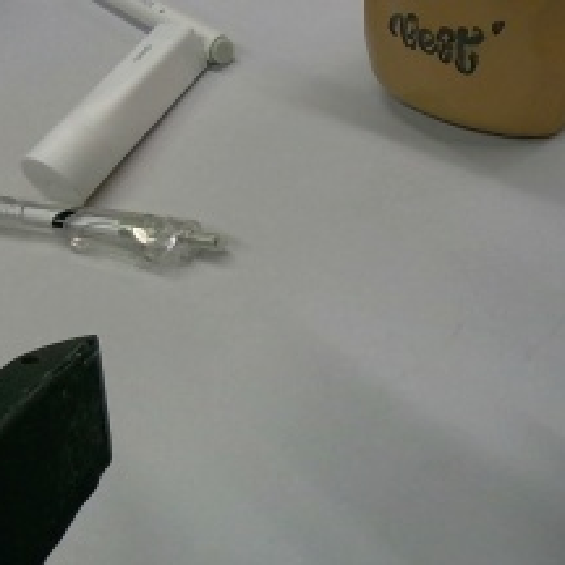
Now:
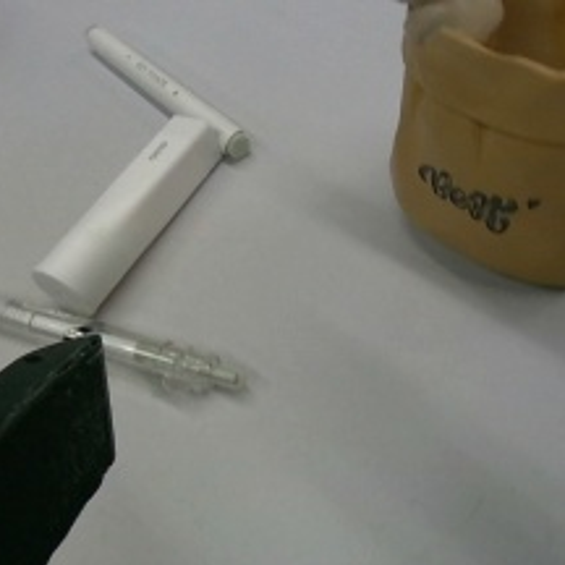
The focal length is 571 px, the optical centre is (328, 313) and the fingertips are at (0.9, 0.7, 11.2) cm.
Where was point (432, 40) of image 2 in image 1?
out of view
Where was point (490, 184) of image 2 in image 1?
[454, 15]
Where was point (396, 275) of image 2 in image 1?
[376, 145]
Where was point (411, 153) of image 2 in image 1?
[381, 9]
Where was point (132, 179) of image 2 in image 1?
[117, 79]
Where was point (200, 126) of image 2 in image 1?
[182, 30]
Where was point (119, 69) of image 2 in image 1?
[108, 0]
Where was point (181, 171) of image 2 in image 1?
[166, 69]
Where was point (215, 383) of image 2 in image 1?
[198, 248]
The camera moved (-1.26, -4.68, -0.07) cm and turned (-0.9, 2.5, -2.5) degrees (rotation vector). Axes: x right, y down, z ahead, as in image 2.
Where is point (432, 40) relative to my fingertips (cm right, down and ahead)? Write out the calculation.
Same point in image 1: out of view, so can't triangulate
Estimated depth ≈ 13.9 cm
Right of the camera = (x - centre x) * depth / focal length = (432 - 328) * 13.9 / 571 = 2.5 cm
Down from the camera = (y - centre y) * depth / focal length = (40 - 313) * 13.9 / 571 = -6.6 cm
Offset = (right, down, depth) - fingertips = (2.5, -6.6, 13.9) - (0.9, 0.7, 11.2) = (1.6, -7.3, 2.7) cm
Between the fingers? no
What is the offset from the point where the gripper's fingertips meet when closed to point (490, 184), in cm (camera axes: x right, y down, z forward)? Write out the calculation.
Same point in image 1: (454, 15)
Lens distortion: small
Without the rotation = (454, 15) rotated by (0.9, -2.5, 2.5) degrees = (442, 12)
Parallax in y = 12 - 184 = -172 px
Pixels from centre = 12 - 313 = -301 px
Depth = (focal length * move down - pixels from centre * move ahead) / parallax = (571 * (-4.68) - (-301) * (-0.07)) / (-172) = (-2672.28 - 21.07) / (-172) = -2693.35 / (-172) = 15.7 cm
Right of the camera = (x - centre x) * depth / focal length = (490 - 328) * 15.7 / 571 = 4.5 cm
Down from the camera = (y - centre y) * depth / focal length = (184 - 313) * 15.7 / 571 = -3.5 cm
Offset = (right, down, depth) - fingertips = (4.5, -3.5, 15.7) - (0.9, 0.7, 11.2) = (3.6, -4.2, 4.5) cm
Between the fingers? no
